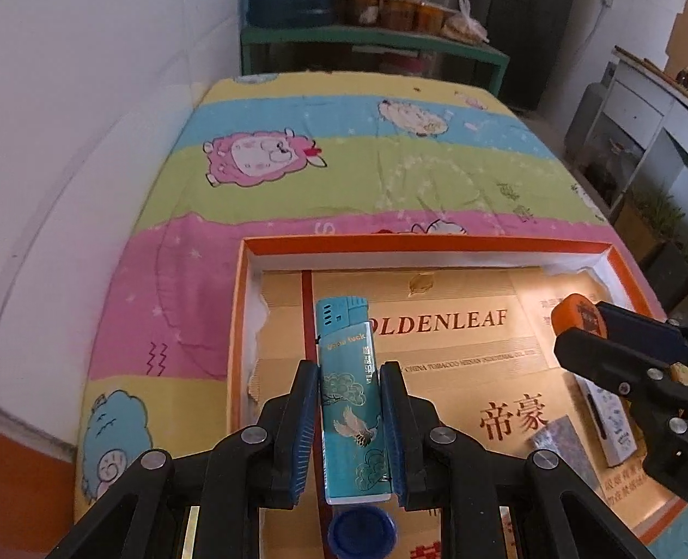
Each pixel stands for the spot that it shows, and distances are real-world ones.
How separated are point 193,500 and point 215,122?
39.8cm

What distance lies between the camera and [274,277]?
0.693ft

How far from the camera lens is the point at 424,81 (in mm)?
503

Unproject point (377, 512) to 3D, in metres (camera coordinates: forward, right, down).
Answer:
(0.122, 0.014, 0.103)

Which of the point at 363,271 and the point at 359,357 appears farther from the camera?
the point at 363,271

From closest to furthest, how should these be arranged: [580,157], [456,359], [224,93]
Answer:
[456,359]
[224,93]
[580,157]

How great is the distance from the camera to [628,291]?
0.208 meters

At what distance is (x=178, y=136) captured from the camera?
1.127 ft

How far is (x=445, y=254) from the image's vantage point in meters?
0.217

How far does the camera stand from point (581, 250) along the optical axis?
0.228 metres

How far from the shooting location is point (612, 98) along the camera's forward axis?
92.1cm

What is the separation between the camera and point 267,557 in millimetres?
114

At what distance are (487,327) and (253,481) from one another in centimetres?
17.8

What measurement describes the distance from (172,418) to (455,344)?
0.168 meters

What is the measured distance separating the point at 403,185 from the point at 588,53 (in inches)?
88.35

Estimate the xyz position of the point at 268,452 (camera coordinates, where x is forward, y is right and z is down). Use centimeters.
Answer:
(7.5, -1.9, 4.3)

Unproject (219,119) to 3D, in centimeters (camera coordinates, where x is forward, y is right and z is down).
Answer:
(36.1, -15.4, -19.8)

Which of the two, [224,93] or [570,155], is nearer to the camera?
[224,93]

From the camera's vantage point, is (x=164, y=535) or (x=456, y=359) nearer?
(x=164, y=535)

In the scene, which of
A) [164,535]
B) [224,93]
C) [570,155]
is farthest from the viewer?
[570,155]

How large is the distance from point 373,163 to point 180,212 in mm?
182

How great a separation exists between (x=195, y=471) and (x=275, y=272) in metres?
0.153

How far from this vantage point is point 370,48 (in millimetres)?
1404
